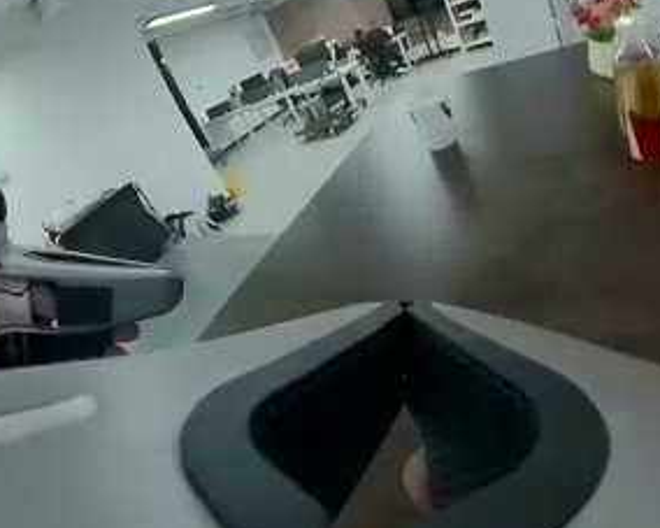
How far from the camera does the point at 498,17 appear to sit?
0.827 metres

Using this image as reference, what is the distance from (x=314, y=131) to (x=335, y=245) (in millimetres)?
4403

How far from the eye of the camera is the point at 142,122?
335.2 cm

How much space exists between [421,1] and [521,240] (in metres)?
5.468

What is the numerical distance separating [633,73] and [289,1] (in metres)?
5.674

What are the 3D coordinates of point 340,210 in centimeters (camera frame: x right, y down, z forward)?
(1.7, -9.2, 62.0)

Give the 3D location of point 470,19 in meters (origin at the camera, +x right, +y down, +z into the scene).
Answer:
(2.111, -3.713, 4.217)

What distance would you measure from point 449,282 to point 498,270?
2.17 inches

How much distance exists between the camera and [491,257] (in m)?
0.373

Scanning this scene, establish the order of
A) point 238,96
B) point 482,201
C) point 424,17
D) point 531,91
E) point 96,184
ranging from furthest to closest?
point 238,96, point 424,17, point 96,184, point 531,91, point 482,201

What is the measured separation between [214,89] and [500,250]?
5862 millimetres

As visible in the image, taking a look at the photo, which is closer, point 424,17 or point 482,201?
point 482,201

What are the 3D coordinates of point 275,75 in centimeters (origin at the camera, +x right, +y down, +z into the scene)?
(-93.9, -277.0, 486.8)

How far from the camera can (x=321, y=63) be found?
13.636 ft

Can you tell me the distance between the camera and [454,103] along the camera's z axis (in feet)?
2.446

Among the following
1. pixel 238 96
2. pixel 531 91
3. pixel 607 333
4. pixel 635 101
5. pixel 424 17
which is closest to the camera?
pixel 607 333

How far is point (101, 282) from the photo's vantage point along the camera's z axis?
0.177 metres

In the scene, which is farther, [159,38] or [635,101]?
[159,38]

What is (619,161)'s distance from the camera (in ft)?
1.138

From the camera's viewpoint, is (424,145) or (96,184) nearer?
(424,145)

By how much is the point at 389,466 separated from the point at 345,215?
0.403 meters

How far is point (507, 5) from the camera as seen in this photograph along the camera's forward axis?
2.565 ft

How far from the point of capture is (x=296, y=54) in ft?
14.683
